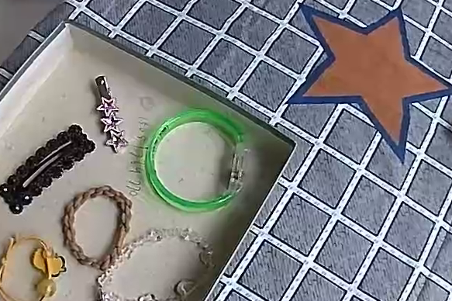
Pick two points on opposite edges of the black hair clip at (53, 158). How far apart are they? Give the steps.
True size: about 8.3 cm
Opposite edges: (4, 201), (85, 132)
Size in pixels = sqrt((85 - 4)^2 + (201 - 132)^2) = 106 px
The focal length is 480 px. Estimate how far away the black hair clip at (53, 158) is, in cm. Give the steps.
Distance = focal length * true size / size in pixels = 480 * 8.3 / 106 = 37.6 cm
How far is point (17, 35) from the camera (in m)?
1.083
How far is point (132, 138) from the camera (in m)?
0.369
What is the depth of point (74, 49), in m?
0.393
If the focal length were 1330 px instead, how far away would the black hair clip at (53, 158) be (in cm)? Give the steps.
Distance = focal length * true size / size in pixels = 1330 * 8.3 / 106 = 104.1 cm
